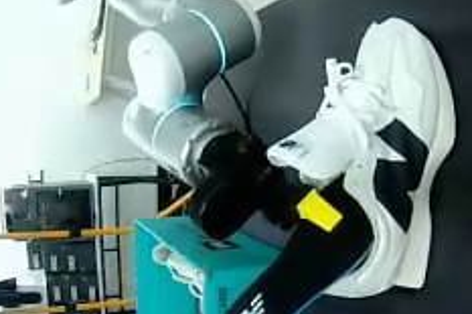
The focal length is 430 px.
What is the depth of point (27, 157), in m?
2.806
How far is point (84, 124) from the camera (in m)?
3.007
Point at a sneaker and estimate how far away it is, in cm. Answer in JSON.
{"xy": [381, 132], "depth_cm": 38.8}
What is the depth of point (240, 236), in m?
0.756
